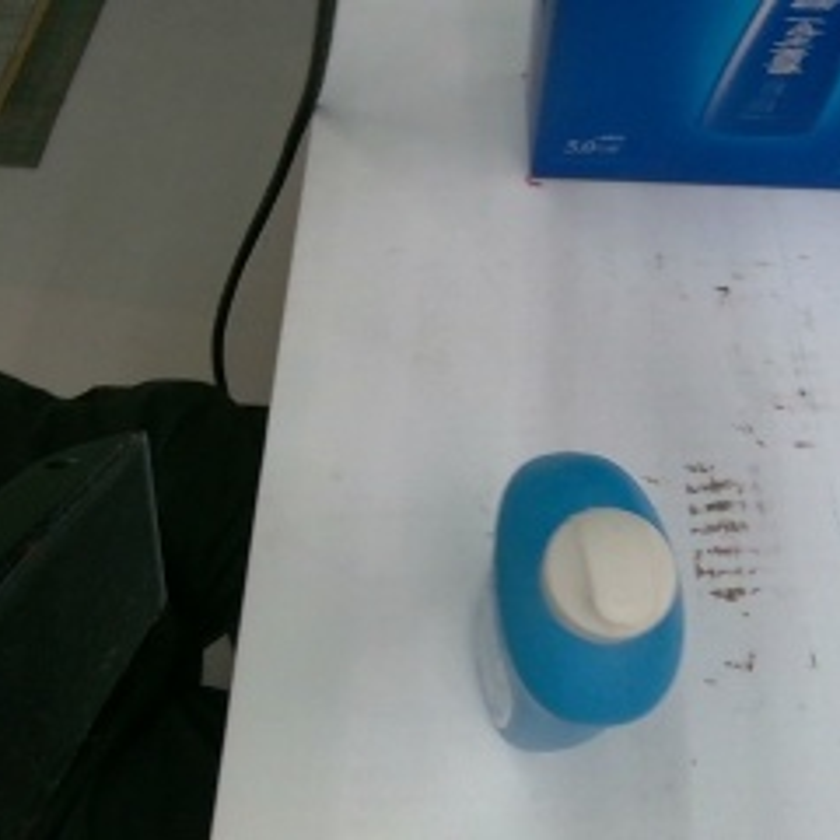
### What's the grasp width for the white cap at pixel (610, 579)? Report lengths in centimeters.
About 3.2 cm.

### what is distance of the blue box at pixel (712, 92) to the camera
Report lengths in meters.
About 0.415 m.

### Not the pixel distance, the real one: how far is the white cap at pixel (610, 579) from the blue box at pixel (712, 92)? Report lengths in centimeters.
About 33.9 cm.

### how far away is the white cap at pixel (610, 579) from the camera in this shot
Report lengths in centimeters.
About 17.8 cm.

